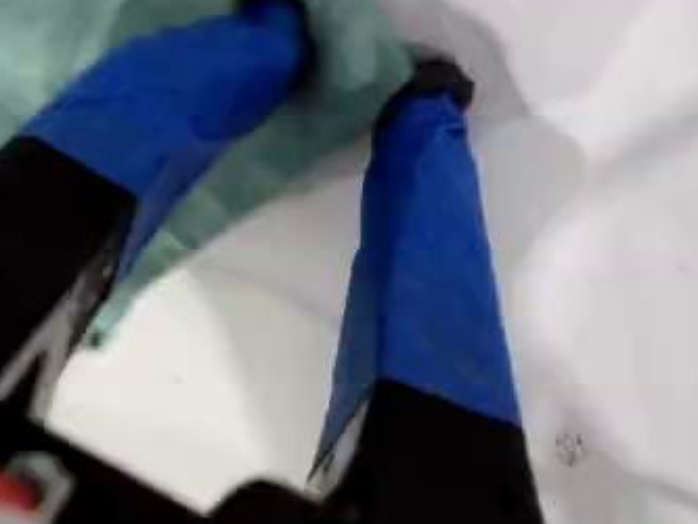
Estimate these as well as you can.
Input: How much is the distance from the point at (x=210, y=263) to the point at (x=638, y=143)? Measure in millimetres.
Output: Approximately 110 mm.
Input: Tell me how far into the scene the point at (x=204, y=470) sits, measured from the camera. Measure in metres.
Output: Approximately 0.284 m.
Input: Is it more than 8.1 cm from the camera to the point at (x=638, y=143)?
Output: Yes.
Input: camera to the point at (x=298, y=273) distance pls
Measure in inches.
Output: Approximately 9.6 in.
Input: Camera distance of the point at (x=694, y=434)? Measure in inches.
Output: Approximately 8.4 in.
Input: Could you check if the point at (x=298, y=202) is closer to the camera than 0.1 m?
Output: No.
